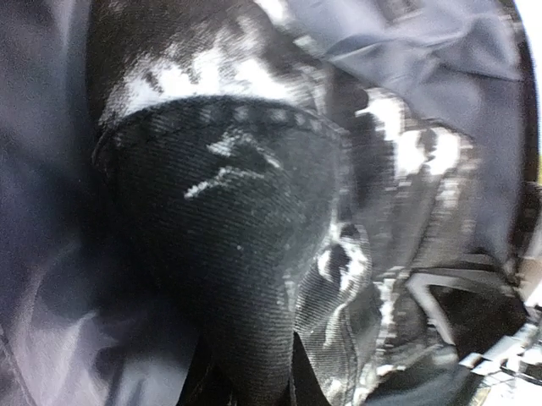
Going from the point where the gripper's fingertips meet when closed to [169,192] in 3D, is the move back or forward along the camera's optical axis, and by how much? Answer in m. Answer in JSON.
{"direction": "back", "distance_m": 0.031}

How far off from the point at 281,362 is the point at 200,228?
0.04 m

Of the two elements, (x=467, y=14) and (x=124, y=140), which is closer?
(x=124, y=140)

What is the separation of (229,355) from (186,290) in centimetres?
1.9

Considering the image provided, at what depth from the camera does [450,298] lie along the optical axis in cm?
18.9

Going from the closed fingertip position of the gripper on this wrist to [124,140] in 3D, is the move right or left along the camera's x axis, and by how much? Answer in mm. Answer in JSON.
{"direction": "left", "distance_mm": 34}

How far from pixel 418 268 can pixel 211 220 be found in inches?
7.23

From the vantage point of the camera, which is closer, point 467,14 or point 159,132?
point 159,132

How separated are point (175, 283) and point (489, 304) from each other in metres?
0.23

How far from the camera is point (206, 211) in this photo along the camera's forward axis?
6.1cm

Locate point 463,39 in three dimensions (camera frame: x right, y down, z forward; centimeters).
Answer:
(19.5, -15.3, 20.1)

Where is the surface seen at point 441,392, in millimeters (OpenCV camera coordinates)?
(192, 208, 215)

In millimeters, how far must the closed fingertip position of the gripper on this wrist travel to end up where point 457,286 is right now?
173

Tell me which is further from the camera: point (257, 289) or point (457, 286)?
point (457, 286)

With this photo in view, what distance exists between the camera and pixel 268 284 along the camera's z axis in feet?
0.20

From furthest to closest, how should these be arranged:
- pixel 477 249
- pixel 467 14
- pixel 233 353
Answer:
pixel 477 249 → pixel 467 14 → pixel 233 353

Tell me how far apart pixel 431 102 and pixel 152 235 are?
0.27 meters

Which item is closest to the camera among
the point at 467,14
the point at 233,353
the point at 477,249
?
the point at 233,353

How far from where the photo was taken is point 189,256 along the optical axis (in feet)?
0.20

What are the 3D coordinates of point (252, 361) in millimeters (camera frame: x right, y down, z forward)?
(-2, 39, 60)

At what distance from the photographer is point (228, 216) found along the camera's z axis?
0.201 ft

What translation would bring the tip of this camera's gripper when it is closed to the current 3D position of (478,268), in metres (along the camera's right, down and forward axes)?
(0.171, 0.003, 0.084)

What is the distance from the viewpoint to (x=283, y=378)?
0.06 m

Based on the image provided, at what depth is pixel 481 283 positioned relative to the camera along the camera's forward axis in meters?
0.17

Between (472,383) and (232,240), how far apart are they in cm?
34.9

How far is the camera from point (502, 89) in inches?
8.01

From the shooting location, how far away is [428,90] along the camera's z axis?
22.8 cm
